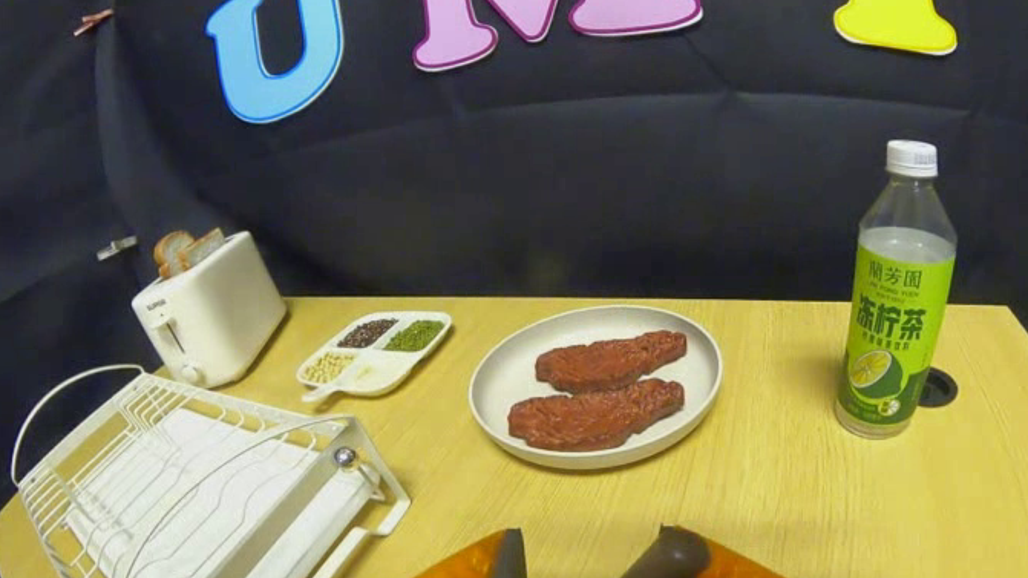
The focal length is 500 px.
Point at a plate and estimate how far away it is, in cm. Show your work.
Position in the image: (506, 384)
Edges: (469, 387), (717, 387)
Apparent size = 717 - 469 = 248 px
Actual size ≈ 19.5 cm
Depth = focal length * actual size / apparent size = 500 * 19.5 / 248 = 39.3 cm
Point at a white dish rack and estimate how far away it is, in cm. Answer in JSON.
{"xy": [199, 494], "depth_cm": 32.8}
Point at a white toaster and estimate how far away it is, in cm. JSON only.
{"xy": [213, 307], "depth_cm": 47.5}
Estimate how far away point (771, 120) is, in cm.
47.2
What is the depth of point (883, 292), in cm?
24.9
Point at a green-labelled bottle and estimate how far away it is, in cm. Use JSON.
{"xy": [907, 241], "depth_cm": 23.1}
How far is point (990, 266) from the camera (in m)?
0.494
